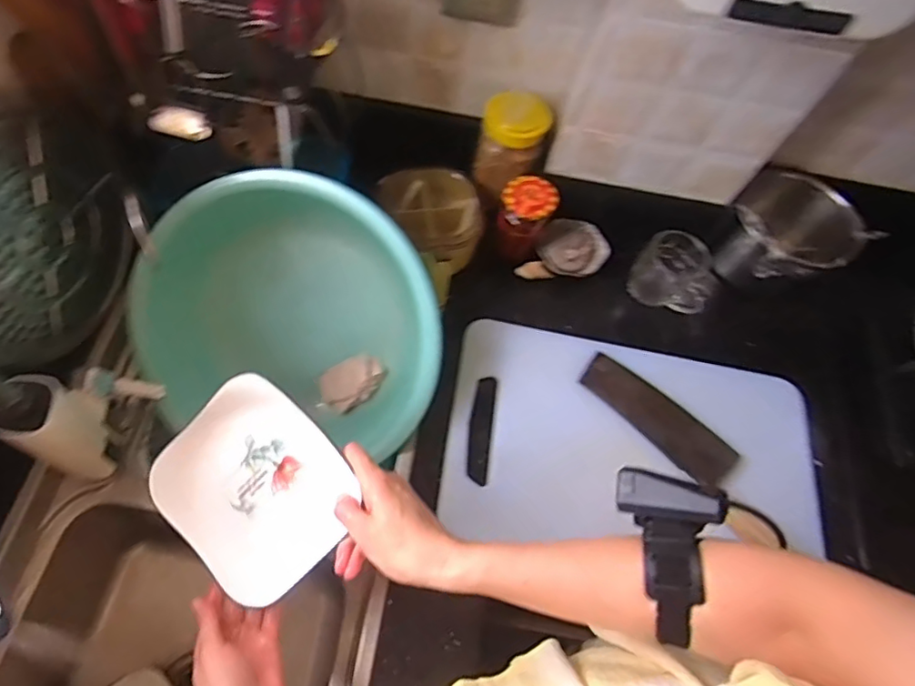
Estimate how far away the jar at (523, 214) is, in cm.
79.5
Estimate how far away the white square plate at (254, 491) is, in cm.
54.3
